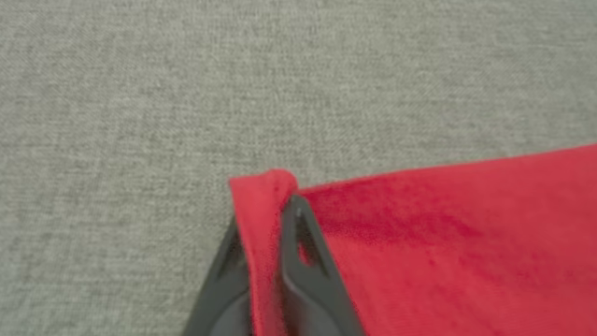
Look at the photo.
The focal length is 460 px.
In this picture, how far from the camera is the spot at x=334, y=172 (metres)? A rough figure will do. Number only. 0.11
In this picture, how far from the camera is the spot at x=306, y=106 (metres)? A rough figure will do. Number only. 0.12
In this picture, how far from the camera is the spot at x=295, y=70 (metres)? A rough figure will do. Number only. 0.13
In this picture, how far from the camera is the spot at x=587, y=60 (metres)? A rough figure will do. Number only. 0.15
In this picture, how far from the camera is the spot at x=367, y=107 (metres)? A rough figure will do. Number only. 0.12
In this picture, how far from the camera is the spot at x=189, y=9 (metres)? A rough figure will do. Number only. 0.14
